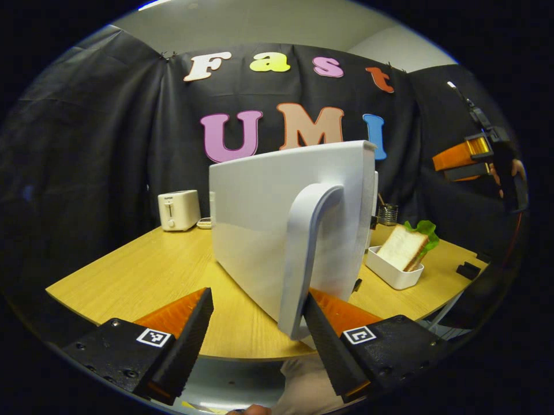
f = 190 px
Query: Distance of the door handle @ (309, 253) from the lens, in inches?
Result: I'd say 4.3 in.
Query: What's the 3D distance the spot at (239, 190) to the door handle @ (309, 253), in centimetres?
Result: Looks like 16.2 cm.
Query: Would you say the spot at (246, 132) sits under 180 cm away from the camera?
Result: Yes
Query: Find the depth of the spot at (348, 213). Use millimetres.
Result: I'd estimate 115 mm.
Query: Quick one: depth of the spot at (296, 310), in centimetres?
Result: That's 11.5 cm.
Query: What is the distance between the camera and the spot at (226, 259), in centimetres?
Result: Approximately 31.7 cm.
